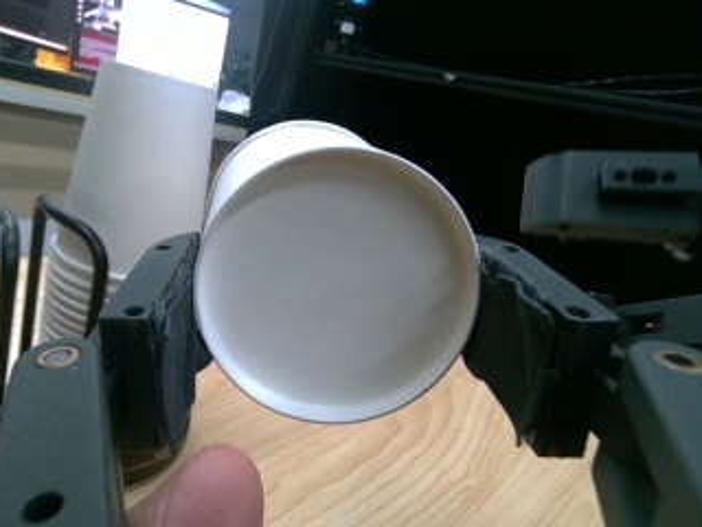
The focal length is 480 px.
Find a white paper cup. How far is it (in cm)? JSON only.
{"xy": [336, 286], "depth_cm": 9.7}
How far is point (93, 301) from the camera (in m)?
0.206
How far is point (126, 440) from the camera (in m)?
0.080
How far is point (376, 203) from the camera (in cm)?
9.3
